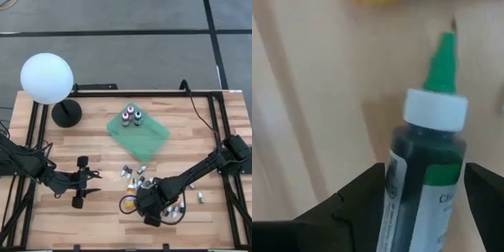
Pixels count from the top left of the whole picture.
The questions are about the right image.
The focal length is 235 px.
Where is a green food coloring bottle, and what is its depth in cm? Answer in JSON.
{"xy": [424, 173], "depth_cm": 9.6}
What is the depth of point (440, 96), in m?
0.10
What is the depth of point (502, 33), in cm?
11.1
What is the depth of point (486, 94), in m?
0.12
